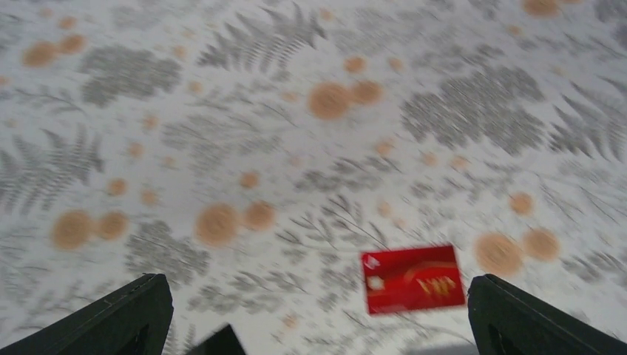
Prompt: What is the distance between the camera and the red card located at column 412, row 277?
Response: around 0.281 m

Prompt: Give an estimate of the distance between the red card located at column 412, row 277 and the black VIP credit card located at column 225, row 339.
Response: around 0.170 m

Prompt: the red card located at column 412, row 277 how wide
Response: around 0.050 m

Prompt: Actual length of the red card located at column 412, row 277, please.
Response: around 0.082 m

